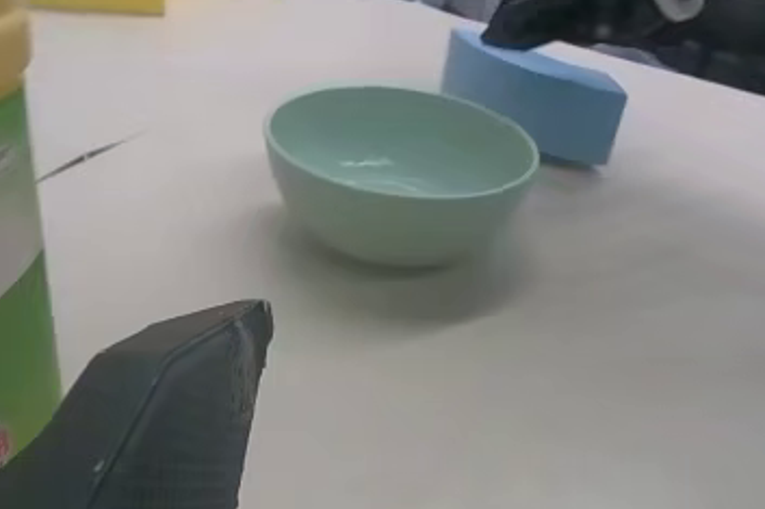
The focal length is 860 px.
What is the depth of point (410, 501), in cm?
29.2
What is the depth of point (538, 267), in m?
0.432
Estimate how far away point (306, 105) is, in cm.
42.2
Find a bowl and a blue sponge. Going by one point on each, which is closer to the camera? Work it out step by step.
Bowl: at (399, 165), depth ≈ 45.1 cm
Blue sponge: at (547, 96), depth ≈ 50.1 cm
Comparison: 45.1 < 50.1
Closer: bowl
